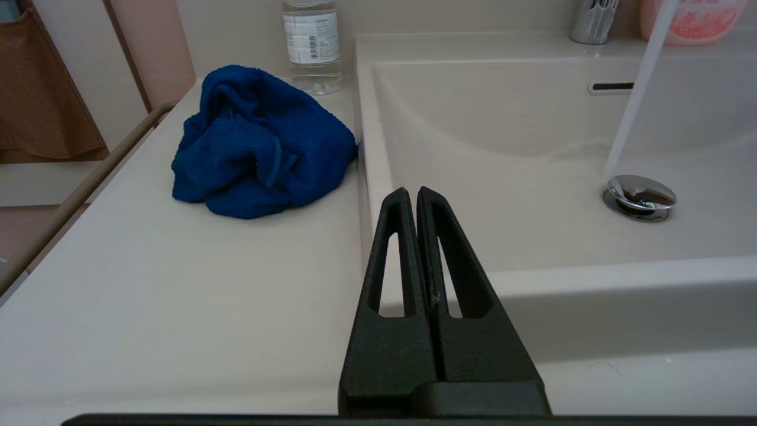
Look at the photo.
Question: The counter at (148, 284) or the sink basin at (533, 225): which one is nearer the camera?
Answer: the counter

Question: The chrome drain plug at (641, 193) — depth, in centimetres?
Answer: 42.5 cm

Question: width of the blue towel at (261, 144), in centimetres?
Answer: 13.8 cm

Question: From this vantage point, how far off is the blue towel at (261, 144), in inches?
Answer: 10.2 in

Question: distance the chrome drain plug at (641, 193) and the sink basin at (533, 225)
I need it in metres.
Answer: 0.143 m

